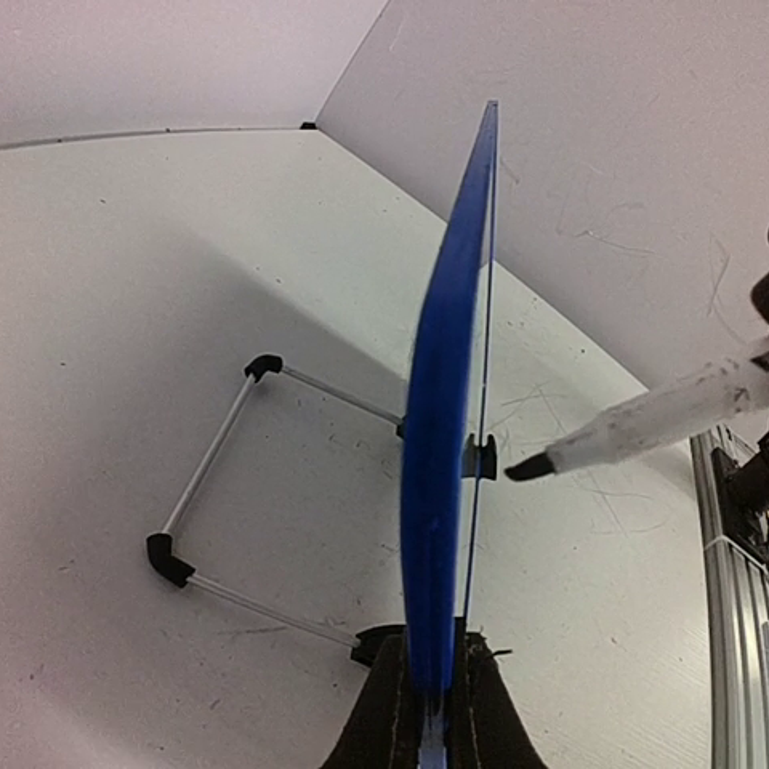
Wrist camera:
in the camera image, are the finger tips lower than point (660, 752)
No.
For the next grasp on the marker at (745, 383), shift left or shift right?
Right.
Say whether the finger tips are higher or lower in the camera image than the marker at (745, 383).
Lower.
